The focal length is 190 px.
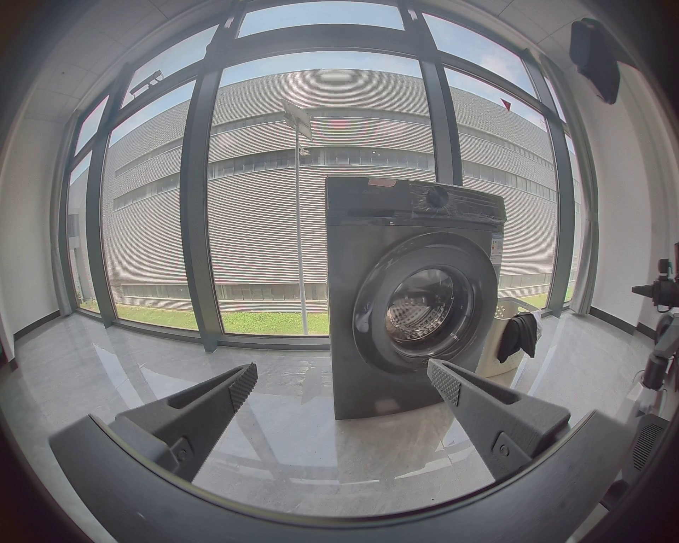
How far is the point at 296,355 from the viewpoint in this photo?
1030 millimetres

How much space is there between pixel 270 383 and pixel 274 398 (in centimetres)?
10.5

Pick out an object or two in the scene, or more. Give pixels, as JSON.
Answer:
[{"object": "machine", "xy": [417, 297]}]

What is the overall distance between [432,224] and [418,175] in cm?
69.3

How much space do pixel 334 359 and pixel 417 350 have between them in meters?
0.278

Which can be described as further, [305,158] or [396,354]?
[305,158]

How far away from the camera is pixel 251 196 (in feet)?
3.173

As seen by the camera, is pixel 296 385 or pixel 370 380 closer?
pixel 370 380

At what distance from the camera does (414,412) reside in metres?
0.608

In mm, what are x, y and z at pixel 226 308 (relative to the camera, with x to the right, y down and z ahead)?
(-756, 249, 1105)

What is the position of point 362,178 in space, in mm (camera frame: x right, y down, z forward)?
(58, -229, 426)

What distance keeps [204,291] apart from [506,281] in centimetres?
211.5

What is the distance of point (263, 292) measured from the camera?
3.590ft

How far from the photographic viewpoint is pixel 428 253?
1.487 feet

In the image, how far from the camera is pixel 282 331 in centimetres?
114.7

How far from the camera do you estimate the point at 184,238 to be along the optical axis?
84.4 cm

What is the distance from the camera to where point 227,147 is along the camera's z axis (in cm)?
89.2
